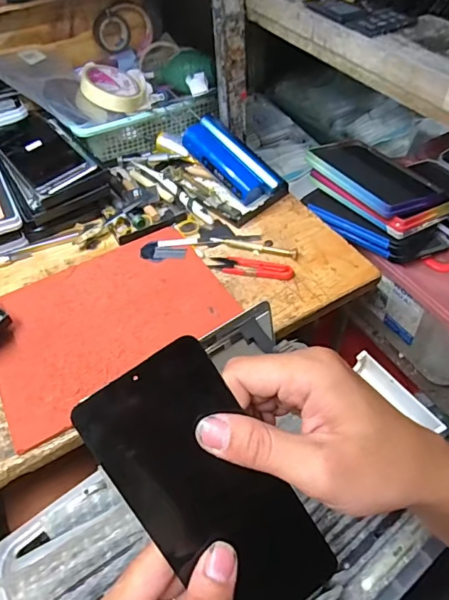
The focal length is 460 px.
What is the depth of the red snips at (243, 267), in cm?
55.3
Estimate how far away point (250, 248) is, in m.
0.570
